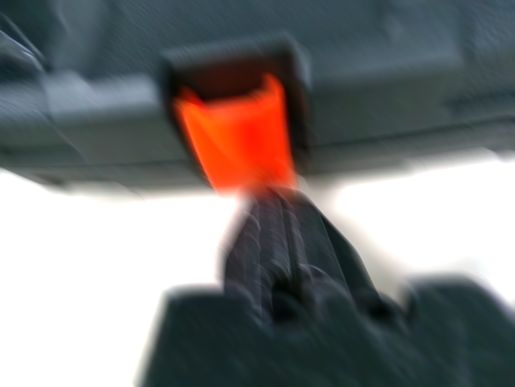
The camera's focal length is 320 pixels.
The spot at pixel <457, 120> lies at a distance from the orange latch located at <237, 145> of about 5.8 centimeters.
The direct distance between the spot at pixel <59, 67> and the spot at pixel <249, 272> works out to 7.6 centimeters.
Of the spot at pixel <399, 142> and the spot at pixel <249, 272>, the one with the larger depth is the spot at pixel <399, 142>.
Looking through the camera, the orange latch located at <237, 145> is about 9.0 centimeters away.
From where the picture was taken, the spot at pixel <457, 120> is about 8.0 centimeters away.
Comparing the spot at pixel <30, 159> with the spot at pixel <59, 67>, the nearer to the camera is the spot at pixel <59, 67>.
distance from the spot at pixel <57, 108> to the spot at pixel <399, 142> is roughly 9.5 centimeters
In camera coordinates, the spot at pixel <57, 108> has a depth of 8.6 centimeters.
